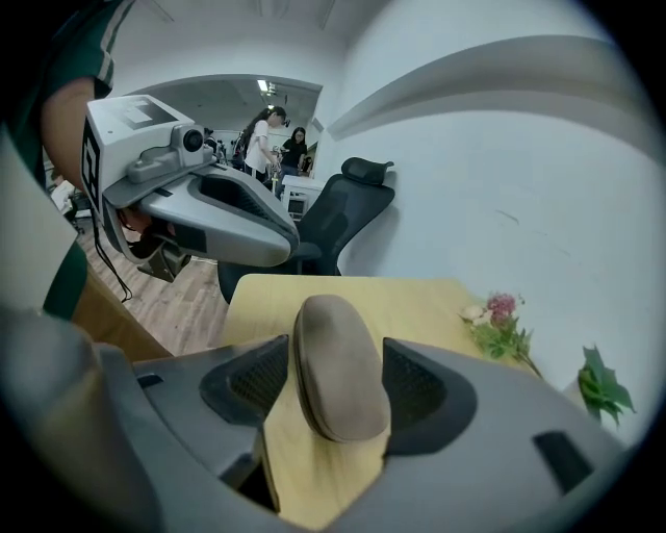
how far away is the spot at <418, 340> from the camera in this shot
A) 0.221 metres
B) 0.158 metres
A
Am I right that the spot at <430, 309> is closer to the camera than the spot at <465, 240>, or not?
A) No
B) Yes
B
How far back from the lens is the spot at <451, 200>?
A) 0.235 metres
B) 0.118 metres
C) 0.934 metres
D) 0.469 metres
D
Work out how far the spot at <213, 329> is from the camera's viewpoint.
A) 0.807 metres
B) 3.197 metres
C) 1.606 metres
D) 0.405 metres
A
